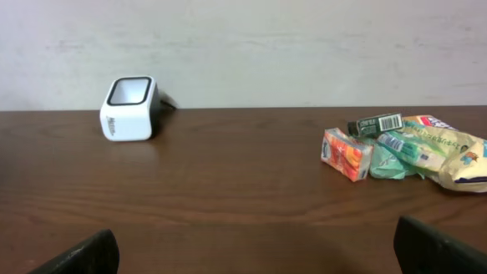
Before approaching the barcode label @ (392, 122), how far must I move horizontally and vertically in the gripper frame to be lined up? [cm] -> 20.2 cm right, 5.4 cm down
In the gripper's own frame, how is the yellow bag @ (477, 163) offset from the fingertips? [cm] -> 25.8 cm right, 7.0 cm down, 20.1 cm forward
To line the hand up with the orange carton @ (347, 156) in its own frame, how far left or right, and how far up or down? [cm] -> 13.1 cm right, 9.1 cm down
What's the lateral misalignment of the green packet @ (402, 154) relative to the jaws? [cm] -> 20.1 cm right
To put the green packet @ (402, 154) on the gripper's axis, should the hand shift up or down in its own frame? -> down
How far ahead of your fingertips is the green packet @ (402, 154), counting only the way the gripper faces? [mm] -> 251 mm
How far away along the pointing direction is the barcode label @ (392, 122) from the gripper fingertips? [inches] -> 11.6 in
